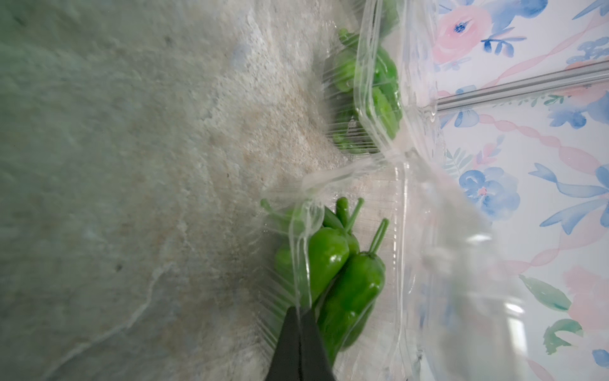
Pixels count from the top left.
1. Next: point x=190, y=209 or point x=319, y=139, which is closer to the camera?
Point x=190, y=209, I think.
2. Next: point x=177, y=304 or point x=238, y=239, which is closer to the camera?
Point x=177, y=304, I think.
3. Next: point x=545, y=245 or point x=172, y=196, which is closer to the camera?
Point x=172, y=196, I think.
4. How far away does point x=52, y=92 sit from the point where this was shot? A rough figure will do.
Its depth is about 7 centimeters.
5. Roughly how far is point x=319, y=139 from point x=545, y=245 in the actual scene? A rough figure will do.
It comes to 68 centimeters.
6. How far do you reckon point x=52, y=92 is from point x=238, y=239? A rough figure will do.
Just about 9 centimeters.
